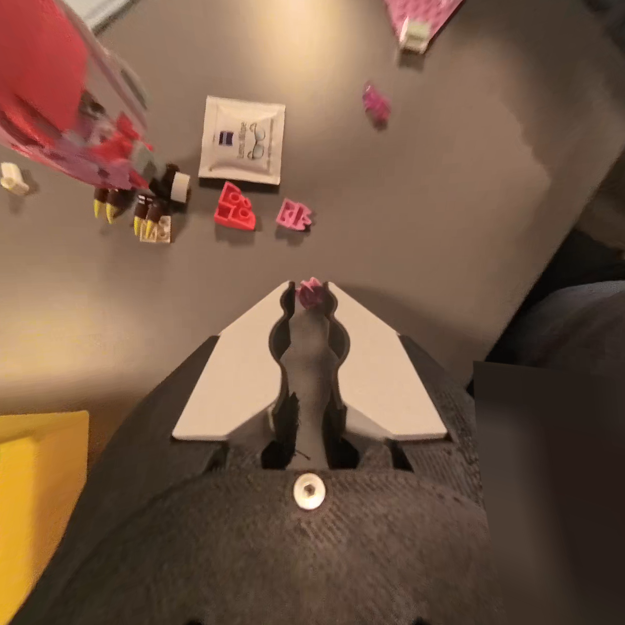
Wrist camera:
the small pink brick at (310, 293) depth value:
0.156 m.
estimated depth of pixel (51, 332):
0.152 m.
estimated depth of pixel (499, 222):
0.177 m.
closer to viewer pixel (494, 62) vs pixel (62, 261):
Pixel (62, 261).
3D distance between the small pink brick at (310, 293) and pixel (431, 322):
0.081 m.
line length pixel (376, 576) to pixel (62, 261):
0.208 m.
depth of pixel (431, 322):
0.169 m.
